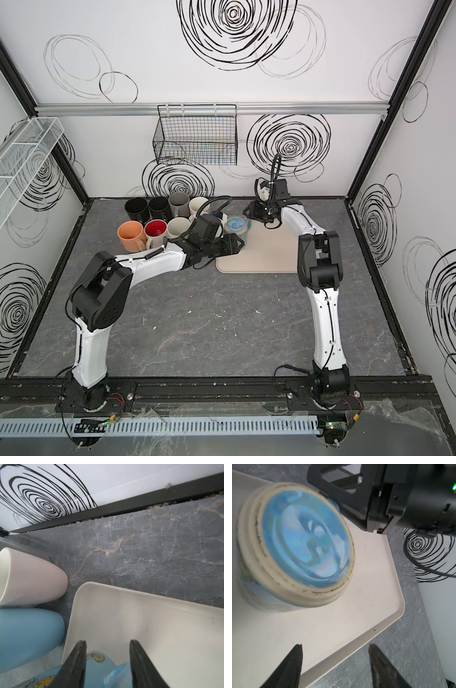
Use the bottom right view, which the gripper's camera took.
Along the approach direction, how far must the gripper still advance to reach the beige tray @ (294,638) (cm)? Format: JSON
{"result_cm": 5.7}

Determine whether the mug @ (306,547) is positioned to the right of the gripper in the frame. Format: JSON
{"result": false}

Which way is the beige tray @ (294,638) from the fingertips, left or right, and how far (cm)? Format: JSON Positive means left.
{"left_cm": 5.6}

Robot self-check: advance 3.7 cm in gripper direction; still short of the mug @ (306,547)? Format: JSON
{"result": false}

